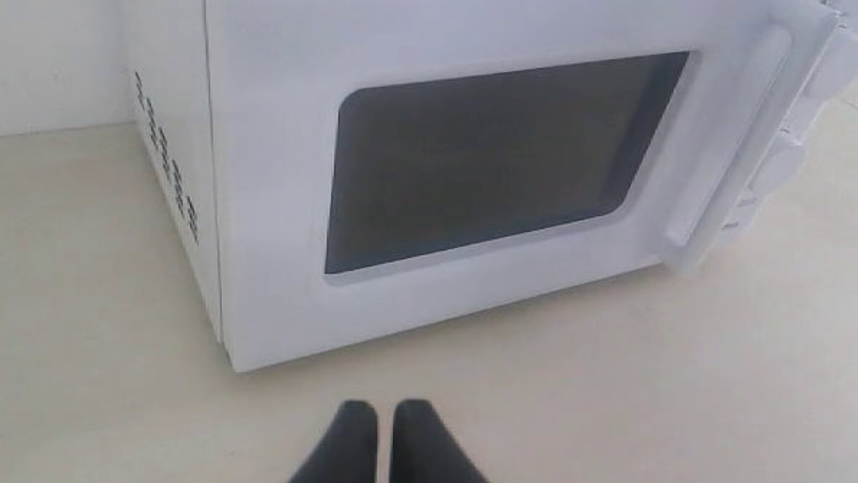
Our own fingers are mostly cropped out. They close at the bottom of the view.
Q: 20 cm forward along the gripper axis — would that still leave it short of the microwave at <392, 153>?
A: Yes.
